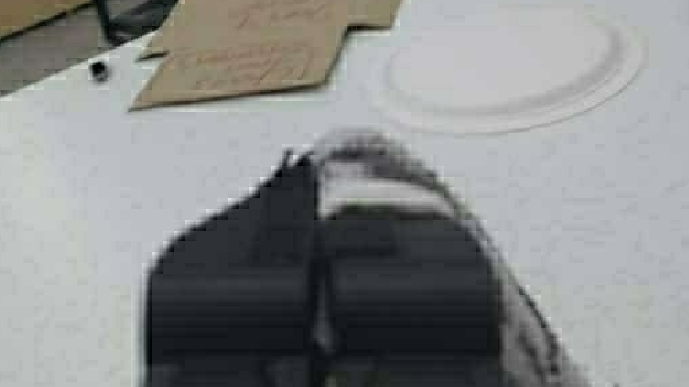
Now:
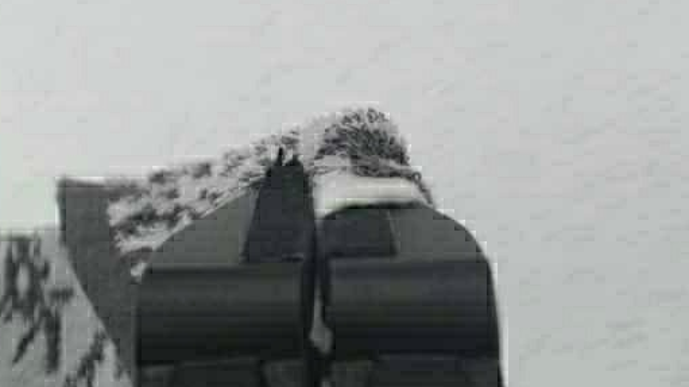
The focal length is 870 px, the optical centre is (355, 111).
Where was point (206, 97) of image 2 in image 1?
out of view
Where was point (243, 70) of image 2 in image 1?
out of view
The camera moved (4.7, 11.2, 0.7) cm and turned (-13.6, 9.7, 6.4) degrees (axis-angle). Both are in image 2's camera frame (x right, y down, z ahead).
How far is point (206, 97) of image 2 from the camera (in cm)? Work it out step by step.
Match in image 1: out of view, so can't triangulate
Depth by eye ≈ 38.8 cm
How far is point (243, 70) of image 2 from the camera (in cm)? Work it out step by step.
Match in image 1: out of view, so can't triangulate
Depth by eye ≈ 39.0 cm
